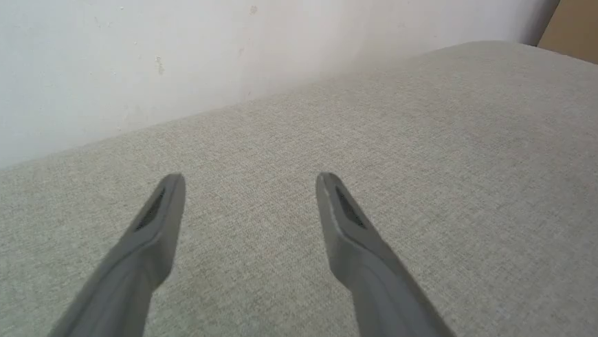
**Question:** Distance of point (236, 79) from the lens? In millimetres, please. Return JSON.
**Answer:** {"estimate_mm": 433}

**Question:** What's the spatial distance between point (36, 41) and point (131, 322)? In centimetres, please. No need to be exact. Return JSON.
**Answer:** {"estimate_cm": 32}

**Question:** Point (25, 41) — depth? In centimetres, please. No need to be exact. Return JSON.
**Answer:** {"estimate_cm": 26}

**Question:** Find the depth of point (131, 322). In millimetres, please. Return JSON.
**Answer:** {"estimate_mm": 64}

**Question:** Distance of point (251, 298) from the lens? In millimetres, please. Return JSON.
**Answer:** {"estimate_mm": 138}

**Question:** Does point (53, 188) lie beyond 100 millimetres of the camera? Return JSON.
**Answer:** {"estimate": true}

